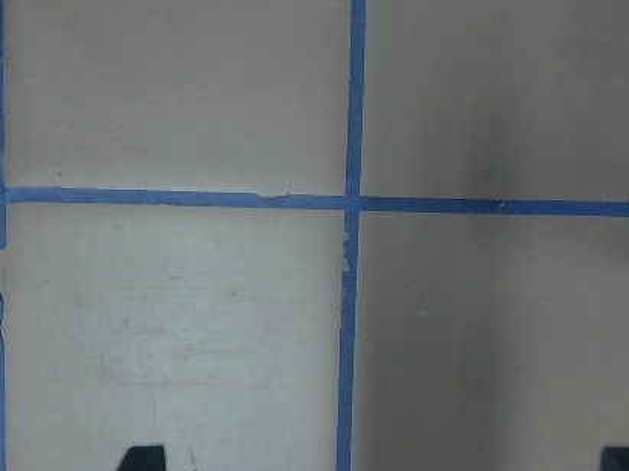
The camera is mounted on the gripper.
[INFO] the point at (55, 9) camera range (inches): 18
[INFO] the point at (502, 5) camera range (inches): 18
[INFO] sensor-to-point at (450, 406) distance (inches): 19
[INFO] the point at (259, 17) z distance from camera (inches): 18
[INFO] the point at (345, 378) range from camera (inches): 19
